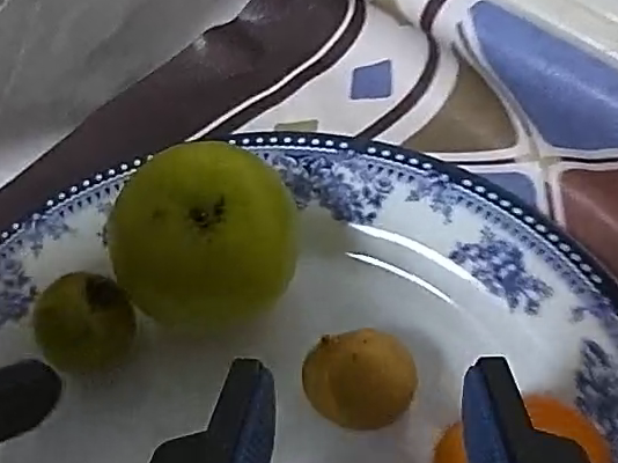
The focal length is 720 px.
1. Planning a pinch grasp on the green apple located at column 199, row 228: how wide is it (centimetres)?
About 4.7 centimeters.
2. Tell me the distance from the viewpoint to the green apple located at column 199, row 228. Use centimetres.
About 16.4 centimeters.
